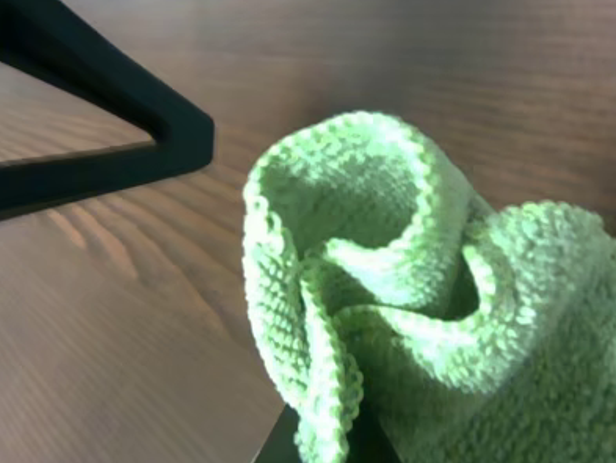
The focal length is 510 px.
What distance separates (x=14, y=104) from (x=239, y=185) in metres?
0.337

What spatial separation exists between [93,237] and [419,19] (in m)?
0.213

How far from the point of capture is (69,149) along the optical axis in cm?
36.9

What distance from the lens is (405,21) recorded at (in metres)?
0.235

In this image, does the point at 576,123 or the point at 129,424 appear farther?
the point at 129,424

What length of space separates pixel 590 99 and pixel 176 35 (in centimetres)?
27.7

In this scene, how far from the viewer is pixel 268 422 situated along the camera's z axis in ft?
0.594

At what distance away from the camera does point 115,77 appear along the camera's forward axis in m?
0.129

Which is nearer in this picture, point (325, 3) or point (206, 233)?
point (206, 233)

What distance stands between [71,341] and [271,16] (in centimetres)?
21.2

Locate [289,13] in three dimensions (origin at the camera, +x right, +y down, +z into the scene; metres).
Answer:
(-0.011, -0.123, 0.290)

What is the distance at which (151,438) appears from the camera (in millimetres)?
208

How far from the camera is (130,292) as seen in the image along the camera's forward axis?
10.12 inches

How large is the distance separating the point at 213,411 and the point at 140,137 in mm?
190

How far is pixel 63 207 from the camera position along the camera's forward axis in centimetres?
33.3

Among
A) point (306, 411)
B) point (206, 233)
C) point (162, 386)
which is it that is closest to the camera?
point (306, 411)

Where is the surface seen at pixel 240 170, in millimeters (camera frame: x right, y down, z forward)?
(-33, -30, 252)

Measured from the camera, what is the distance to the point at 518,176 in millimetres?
171

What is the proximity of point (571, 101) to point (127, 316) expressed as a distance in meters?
0.213

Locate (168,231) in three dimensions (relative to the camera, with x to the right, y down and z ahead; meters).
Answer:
(-0.071, 0.000, 0.262)

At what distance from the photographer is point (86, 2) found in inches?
19.04

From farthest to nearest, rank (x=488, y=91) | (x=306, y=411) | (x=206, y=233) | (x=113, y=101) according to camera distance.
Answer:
1. (x=206, y=233)
2. (x=488, y=91)
3. (x=113, y=101)
4. (x=306, y=411)

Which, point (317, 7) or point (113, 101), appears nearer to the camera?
point (113, 101)
